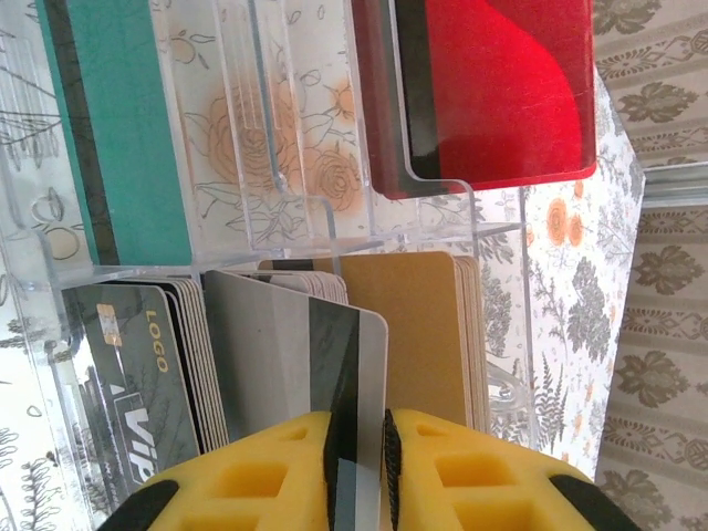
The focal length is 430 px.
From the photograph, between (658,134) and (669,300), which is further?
(669,300)

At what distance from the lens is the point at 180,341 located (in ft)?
0.320

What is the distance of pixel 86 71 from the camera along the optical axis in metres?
0.127

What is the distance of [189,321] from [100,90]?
3.29 inches

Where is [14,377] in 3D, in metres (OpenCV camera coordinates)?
(-0.096, 0.032, 0.120)

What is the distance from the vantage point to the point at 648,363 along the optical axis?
51.9 cm

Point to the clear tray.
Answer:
[277, 144]

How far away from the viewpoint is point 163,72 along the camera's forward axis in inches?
5.61

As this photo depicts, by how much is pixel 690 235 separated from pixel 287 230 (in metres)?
0.582

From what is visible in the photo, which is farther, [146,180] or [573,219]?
[573,219]

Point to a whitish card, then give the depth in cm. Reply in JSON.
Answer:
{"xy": [293, 366], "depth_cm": 9.3}

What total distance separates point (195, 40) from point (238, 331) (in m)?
0.109

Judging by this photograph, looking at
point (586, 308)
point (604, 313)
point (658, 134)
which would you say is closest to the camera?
point (586, 308)

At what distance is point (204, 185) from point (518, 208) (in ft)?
0.773

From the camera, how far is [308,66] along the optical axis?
0.183m

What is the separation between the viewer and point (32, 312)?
0.400 feet

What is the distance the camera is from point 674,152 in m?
0.516

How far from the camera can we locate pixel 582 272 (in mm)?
404

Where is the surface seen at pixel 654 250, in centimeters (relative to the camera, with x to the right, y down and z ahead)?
(39.3, -1.9, 56.5)
